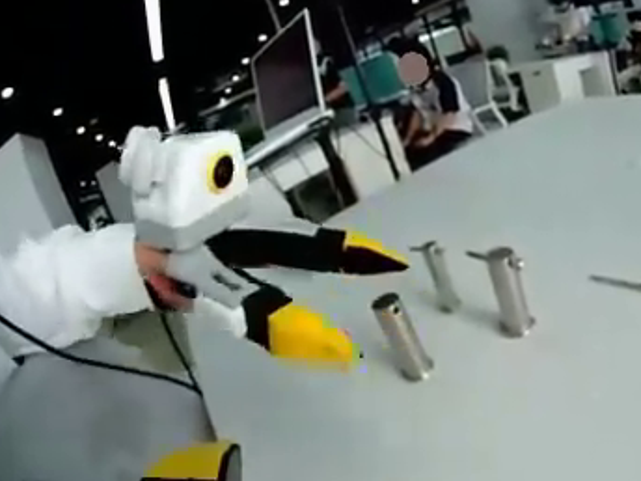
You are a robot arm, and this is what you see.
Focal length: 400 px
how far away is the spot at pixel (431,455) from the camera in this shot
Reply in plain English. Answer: About 19.7 centimetres from the camera.
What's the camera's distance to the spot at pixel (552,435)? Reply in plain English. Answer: Estimated at 16.5 centimetres.
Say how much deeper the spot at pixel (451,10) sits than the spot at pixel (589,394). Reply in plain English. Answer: Just about 488.3 centimetres.
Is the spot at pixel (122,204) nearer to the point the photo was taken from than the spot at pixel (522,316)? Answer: no
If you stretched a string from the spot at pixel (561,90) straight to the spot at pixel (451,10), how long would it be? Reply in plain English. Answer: I'd say 318.6 centimetres.
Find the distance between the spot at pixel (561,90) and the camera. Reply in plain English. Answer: Its depth is about 275.9 centimetres.
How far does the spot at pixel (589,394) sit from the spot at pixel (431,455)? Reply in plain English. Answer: My estimate is 10.1 centimetres.
